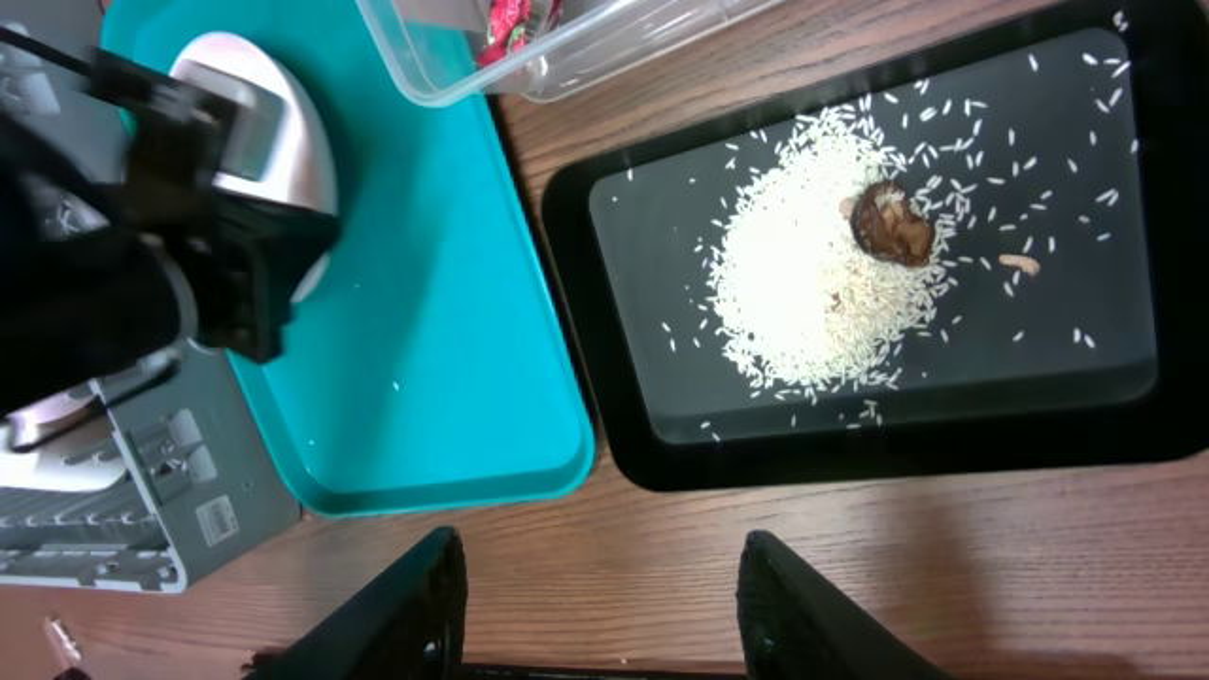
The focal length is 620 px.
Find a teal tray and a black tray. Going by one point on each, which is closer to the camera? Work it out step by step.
Teal tray: at (418, 403), depth ~ 44.8 cm
Black tray: at (1089, 412), depth ~ 28.5 cm
Depths: 28.5 < 44.8
Closer to the camera: black tray
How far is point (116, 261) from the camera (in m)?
0.248
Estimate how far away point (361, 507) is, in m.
0.488
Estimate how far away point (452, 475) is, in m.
0.457
